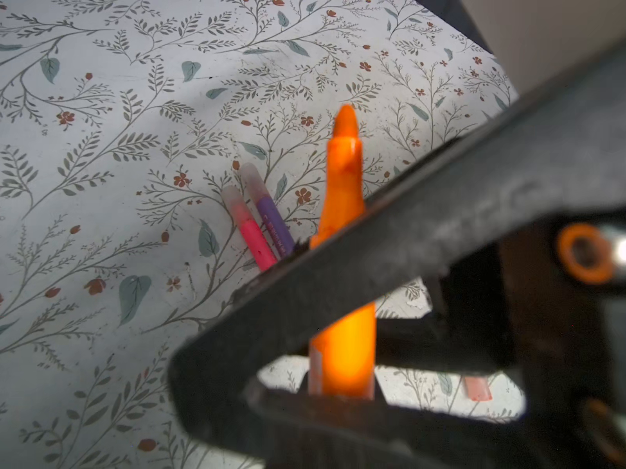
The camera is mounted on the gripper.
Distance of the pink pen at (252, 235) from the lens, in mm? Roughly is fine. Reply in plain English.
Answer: 217 millimetres or so.
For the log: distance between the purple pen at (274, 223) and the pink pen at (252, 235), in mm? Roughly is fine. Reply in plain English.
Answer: Looks like 21 millimetres.
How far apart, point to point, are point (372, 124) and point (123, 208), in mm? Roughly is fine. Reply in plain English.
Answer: Straight line: 252 millimetres.
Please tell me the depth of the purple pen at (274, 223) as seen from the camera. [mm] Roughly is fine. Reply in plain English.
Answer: It's 224 millimetres away.
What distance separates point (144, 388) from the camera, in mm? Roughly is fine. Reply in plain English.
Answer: About 181 millimetres.
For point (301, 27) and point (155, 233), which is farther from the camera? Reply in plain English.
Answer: Point (301, 27) is farther.
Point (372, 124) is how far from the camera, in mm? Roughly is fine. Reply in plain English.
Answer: About 301 millimetres.
